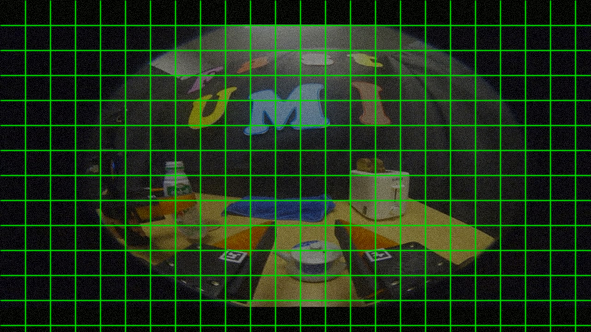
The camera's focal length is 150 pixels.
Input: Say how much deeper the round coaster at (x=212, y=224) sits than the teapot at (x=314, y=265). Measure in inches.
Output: 8.7 inches
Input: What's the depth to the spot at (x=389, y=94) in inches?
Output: 18.5 inches
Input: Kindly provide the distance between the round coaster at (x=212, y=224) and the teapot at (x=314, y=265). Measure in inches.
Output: 13.1 inches
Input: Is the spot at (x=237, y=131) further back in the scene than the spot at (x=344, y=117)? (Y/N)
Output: Y
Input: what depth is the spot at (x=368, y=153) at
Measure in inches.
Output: 21.3 inches
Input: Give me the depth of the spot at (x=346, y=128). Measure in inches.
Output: 21.0 inches
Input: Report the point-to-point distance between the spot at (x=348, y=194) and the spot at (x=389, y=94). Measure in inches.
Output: 21.8 inches
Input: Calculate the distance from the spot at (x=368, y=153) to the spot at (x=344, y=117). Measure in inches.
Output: 7.5 inches
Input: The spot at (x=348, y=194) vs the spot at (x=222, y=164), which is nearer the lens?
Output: The spot at (x=348, y=194)
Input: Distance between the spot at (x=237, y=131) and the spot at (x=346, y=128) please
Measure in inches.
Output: 18.6 inches
